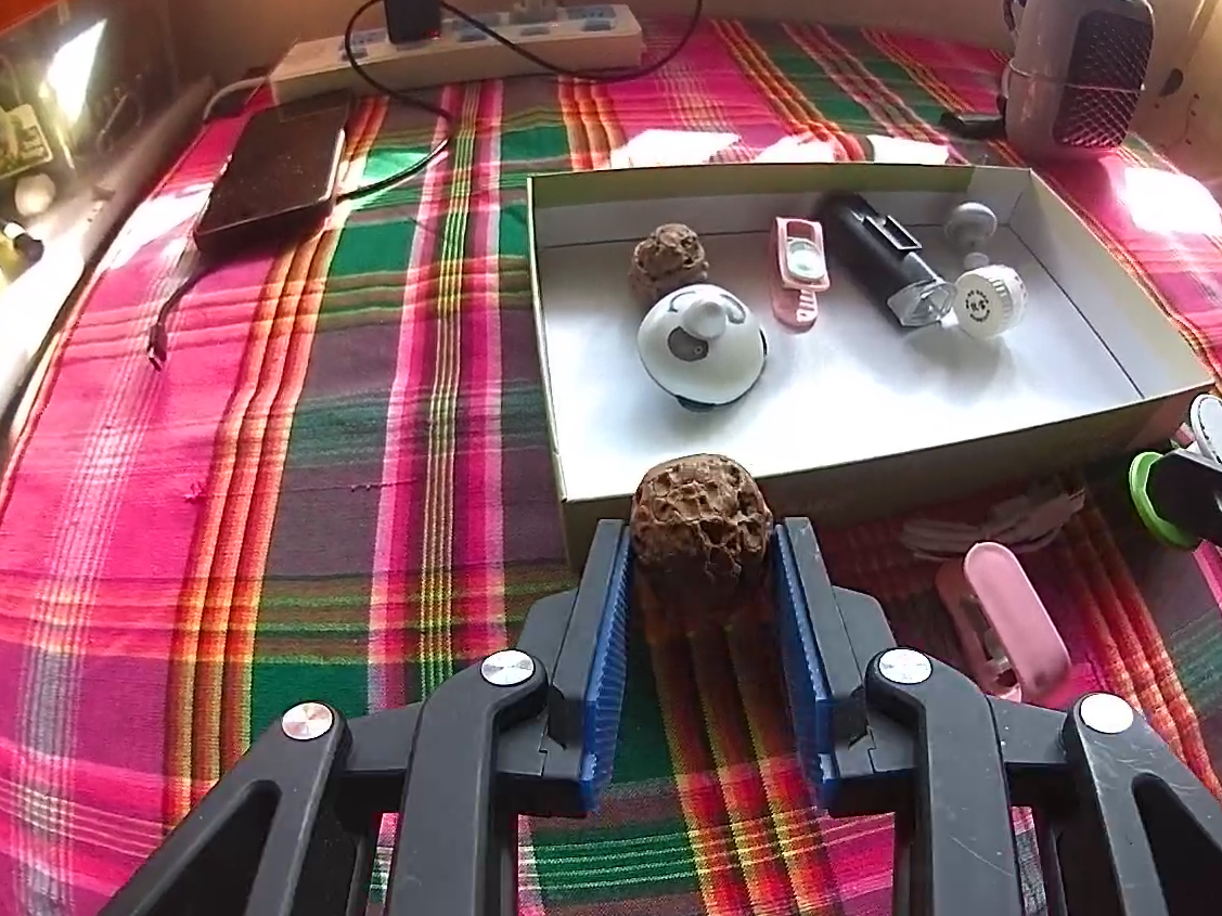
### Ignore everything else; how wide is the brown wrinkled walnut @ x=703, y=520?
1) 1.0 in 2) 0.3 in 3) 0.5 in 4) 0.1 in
1

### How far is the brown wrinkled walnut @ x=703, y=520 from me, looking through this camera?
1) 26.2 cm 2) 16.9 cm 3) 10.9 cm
3

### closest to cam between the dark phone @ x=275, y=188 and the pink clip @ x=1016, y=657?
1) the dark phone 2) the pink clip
2

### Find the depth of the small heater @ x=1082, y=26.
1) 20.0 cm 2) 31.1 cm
2

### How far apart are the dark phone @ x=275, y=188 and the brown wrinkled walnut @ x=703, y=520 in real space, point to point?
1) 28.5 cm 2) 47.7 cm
1

